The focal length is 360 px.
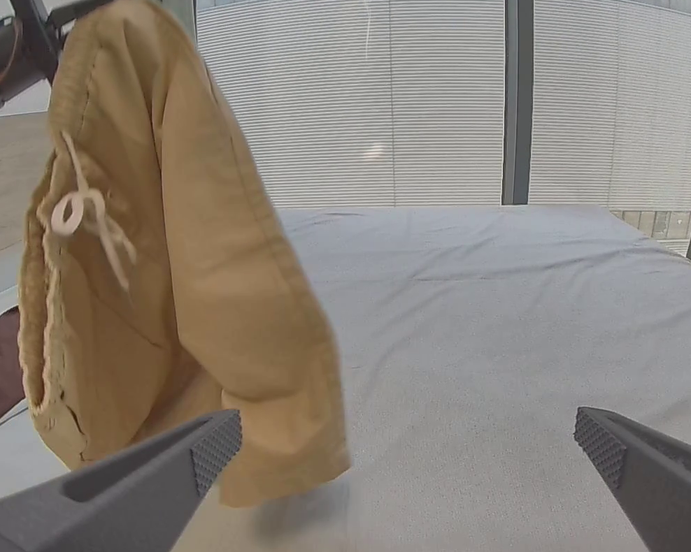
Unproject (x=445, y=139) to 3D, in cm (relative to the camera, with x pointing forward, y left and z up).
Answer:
(142.4, -41.6, 58.0)

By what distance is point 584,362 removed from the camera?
476 millimetres

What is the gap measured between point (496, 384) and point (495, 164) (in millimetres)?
1231

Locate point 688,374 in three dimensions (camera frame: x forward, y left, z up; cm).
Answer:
(39.0, -50.4, -16.9)

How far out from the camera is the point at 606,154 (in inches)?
48.47

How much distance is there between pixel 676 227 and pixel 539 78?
39.93 inches

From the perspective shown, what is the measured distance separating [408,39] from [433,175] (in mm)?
597

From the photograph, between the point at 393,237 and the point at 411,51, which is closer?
the point at 393,237

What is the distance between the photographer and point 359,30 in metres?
1.30

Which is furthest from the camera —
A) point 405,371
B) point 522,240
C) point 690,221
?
point 690,221

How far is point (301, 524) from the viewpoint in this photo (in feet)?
1.09

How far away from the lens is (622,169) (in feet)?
4.07

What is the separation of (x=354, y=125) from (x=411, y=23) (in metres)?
0.50

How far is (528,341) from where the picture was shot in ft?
1.81

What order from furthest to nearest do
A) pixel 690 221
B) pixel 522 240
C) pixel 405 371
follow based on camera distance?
pixel 690 221, pixel 522 240, pixel 405 371

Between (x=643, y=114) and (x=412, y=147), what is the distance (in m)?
1.05

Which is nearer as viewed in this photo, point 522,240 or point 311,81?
point 522,240

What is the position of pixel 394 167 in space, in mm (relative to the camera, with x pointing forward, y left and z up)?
(1507, -204, 469)

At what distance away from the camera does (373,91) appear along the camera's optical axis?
1.39 m

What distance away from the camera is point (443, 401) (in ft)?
1.52

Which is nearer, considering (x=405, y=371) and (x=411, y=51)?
(x=405, y=371)

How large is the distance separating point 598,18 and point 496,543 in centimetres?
172.6

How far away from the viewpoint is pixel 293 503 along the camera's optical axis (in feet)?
1.17
